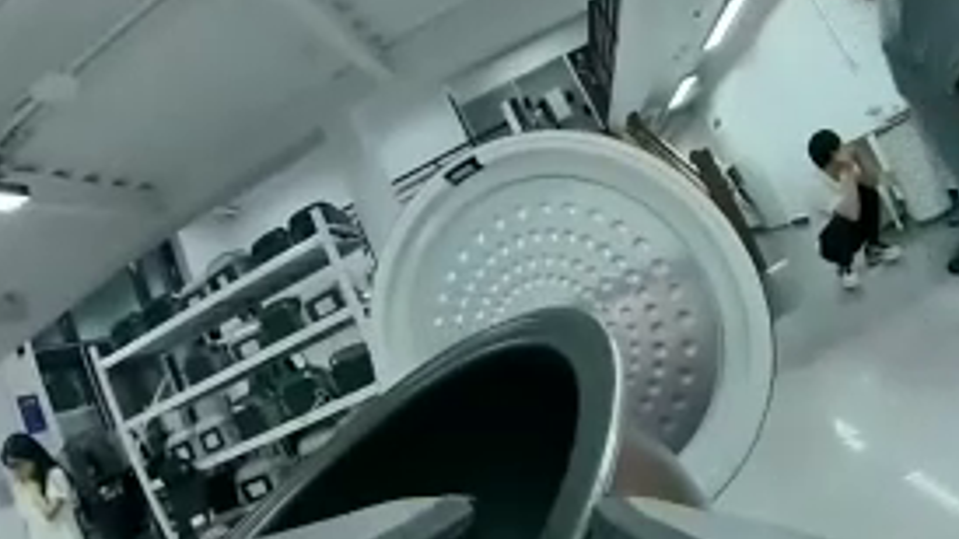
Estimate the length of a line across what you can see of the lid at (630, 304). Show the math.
Physical size ≈ 25.7 cm
Opposite edges: (395, 225), (776, 353)
Size in pixels = √((776 − 395)² + (353 − 225)²) = 402 px
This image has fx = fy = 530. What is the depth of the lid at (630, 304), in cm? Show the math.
Depth = focal length × physical size ÷ size in pixels = 530 × 25.7 ÷ 402 = 33.9 cm
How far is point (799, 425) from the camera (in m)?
2.155
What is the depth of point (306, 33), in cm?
265.4
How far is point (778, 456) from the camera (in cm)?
203.2
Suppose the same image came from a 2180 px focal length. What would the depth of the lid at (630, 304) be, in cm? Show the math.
Depth = focal length × physical size ÷ size in pixels = 2180 × 25.7 ÷ 402 = 139.4 cm
